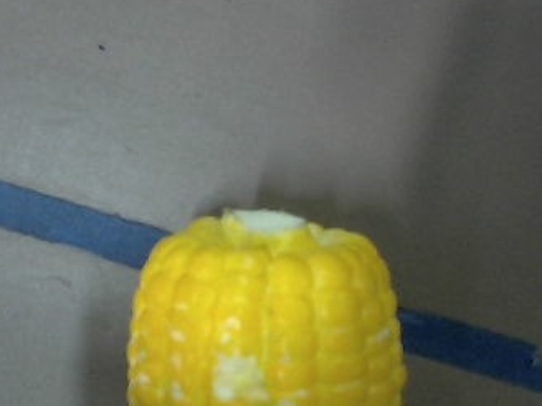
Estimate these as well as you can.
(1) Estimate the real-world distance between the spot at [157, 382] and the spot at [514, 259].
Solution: Around 8.5 centimetres, point to point.
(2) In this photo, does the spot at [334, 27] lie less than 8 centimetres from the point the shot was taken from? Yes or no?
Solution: no
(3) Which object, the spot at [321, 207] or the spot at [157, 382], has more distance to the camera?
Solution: The spot at [321, 207] is farther.
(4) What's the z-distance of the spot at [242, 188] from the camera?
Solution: That's 16.9 centimetres.
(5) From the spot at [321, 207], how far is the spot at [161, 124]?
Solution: Roughly 4.0 centimetres.
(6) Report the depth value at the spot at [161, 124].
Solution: About 16.8 centimetres from the camera.
